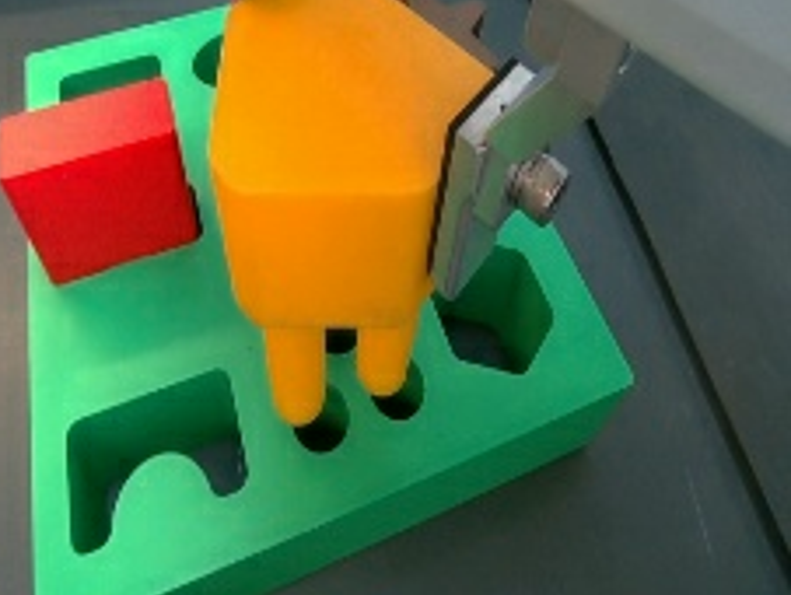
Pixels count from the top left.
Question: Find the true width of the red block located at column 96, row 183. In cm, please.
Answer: 6.2

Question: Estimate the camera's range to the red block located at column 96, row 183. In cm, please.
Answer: 20.4

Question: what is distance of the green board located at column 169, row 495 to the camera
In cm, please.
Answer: 19.3

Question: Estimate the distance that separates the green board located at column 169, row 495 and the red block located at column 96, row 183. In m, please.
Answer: 0.090

